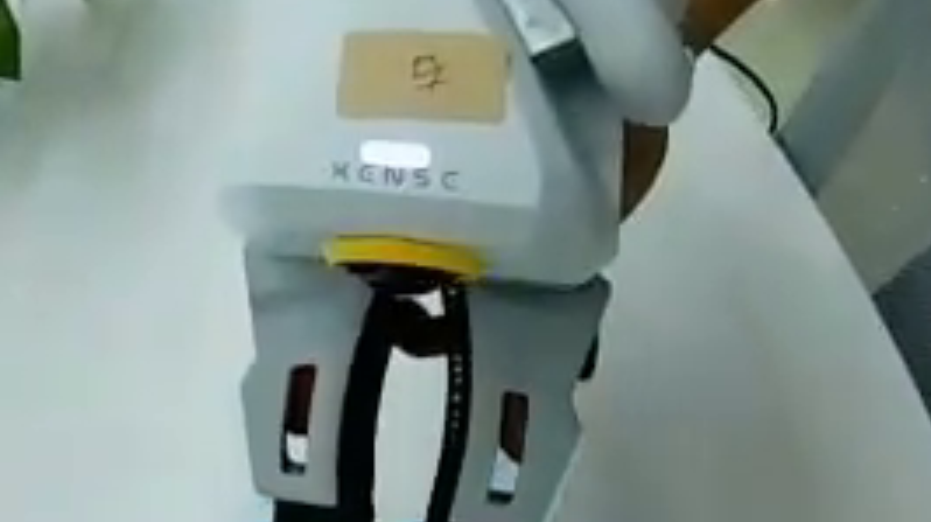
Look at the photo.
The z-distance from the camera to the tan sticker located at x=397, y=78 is 10.8 cm.
